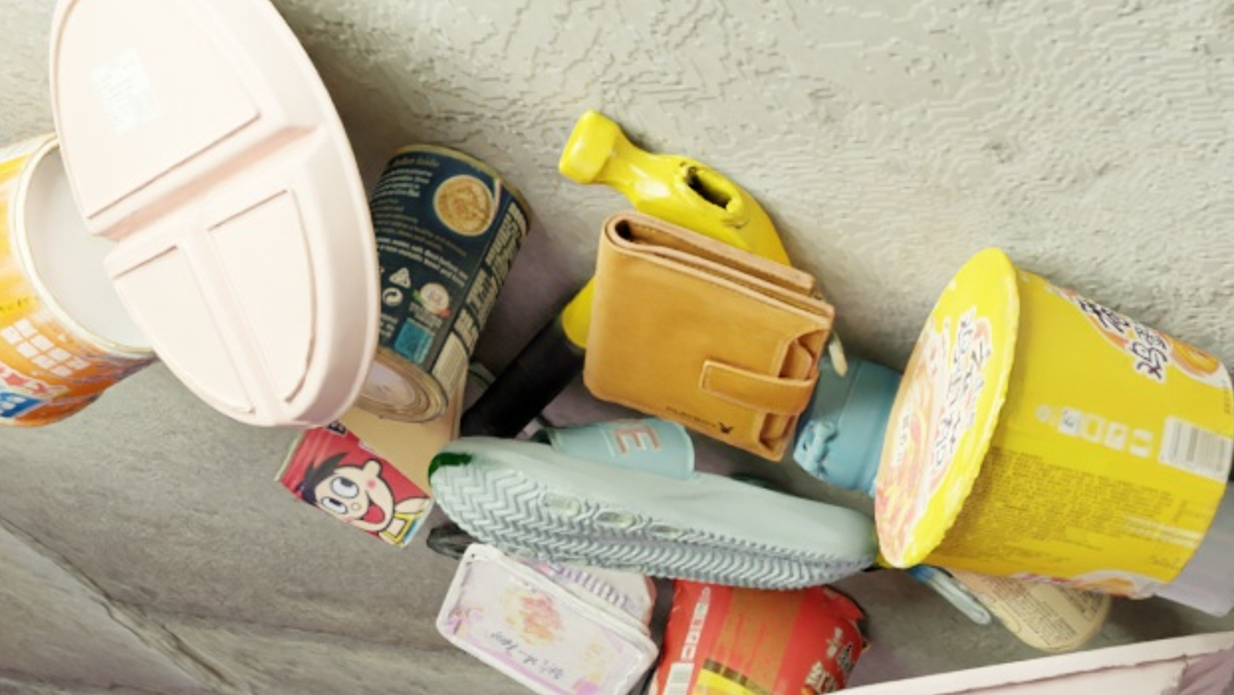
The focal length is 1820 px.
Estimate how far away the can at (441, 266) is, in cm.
85.2
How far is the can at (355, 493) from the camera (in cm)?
114.1
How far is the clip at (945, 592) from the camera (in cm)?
101.3
